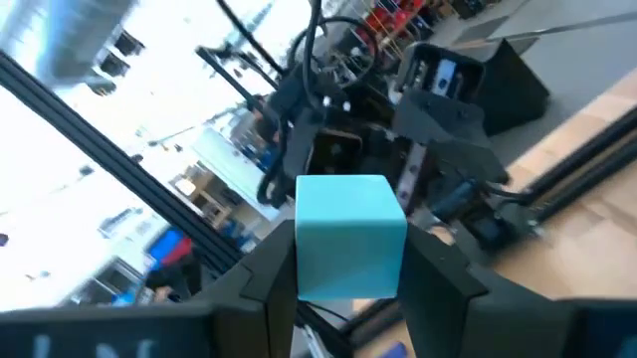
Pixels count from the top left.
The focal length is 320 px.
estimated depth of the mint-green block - 0.09 meters
